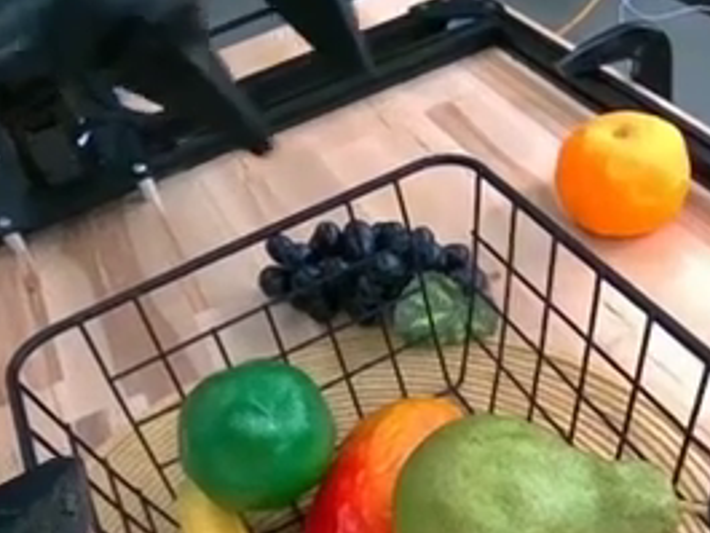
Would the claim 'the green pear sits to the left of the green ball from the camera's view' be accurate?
no
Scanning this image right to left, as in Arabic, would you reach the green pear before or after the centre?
before
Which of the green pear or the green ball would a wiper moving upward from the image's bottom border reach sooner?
the green pear
